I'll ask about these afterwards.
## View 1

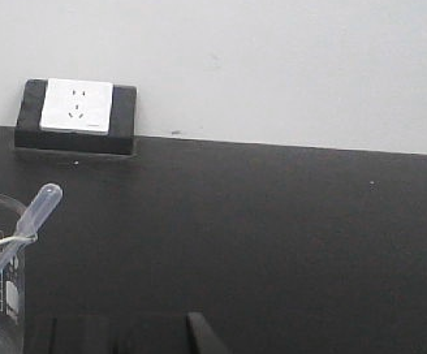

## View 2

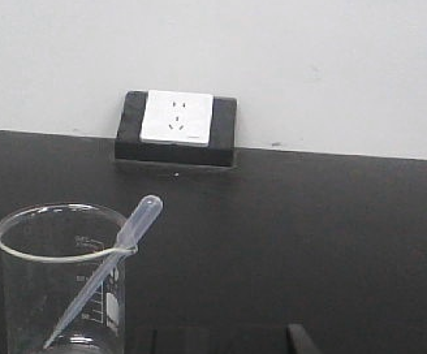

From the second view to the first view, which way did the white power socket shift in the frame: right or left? Left.
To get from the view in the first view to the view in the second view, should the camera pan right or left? Left.
